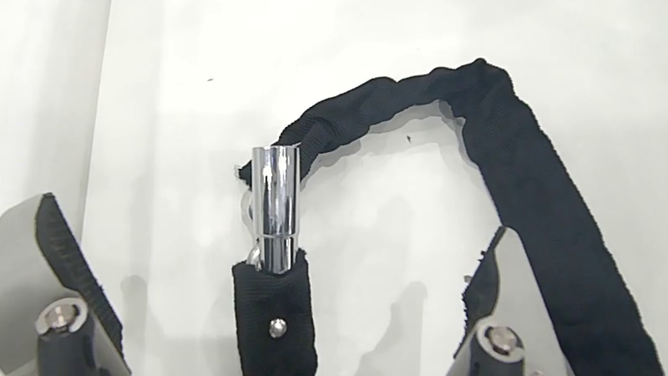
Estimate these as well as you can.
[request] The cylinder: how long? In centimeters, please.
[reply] 4.7 cm, roughly.
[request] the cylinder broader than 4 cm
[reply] no
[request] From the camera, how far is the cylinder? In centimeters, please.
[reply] About 15.0 cm from the camera.
